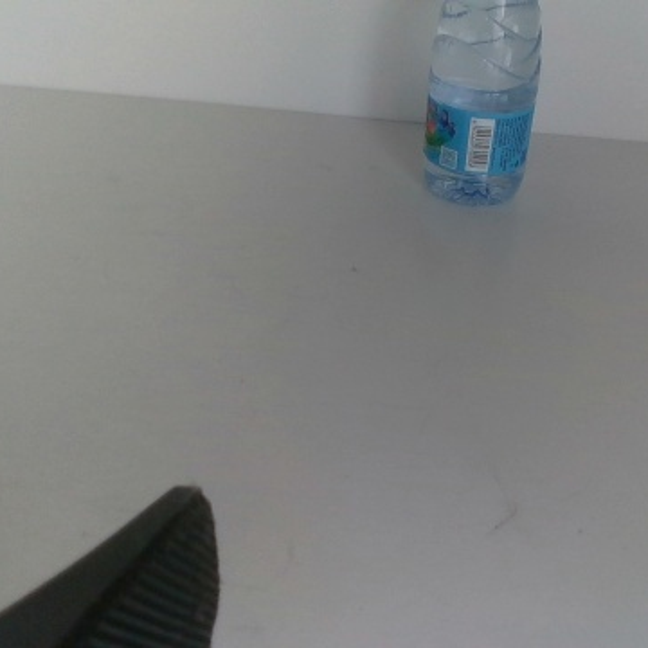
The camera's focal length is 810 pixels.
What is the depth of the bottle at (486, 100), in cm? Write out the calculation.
True size ≈ 6.4 cm
Endpoints: (428, 95), (534, 105)
Size in pixels = √((534 − 428)² + (105 − 95)²) = 106 px
Depth = focal length × true size ÷ size in pixels = 810 × 6.4 ÷ 106 = 48.9 cm
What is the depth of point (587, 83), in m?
0.614
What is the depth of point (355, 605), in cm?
27.9
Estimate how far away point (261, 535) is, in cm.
30.0
